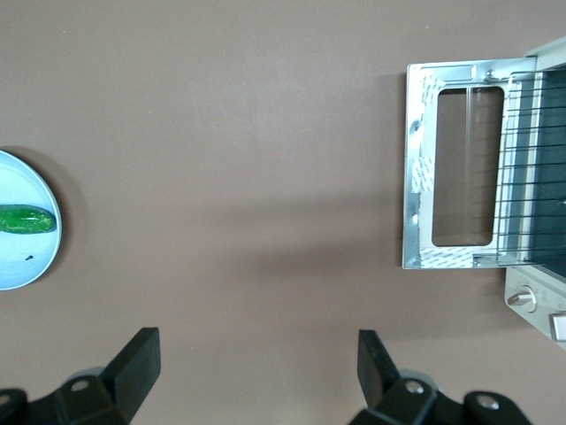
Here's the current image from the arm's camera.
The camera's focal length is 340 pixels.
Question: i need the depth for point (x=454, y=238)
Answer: 21.2 inches

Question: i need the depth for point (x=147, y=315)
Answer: 22.6 inches

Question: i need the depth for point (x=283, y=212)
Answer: 21.0 inches

